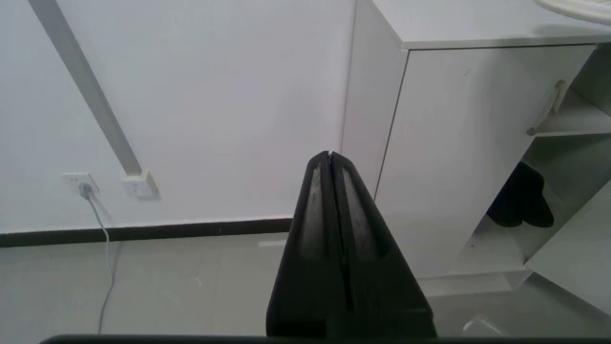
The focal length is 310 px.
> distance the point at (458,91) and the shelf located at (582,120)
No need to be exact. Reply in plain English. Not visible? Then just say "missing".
The 3D distance between the point at (458,91) and the shelf located at (582,120) comes to 15 in.
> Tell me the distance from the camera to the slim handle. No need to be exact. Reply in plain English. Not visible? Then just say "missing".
The depth of the slim handle is 17 in.
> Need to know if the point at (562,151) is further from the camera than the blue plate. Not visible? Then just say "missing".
missing
